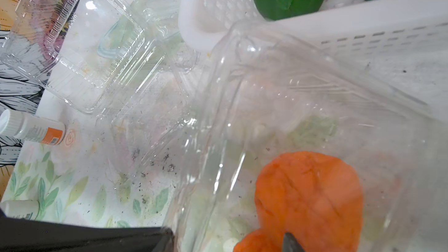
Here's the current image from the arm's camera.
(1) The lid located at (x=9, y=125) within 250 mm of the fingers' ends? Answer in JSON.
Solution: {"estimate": false}
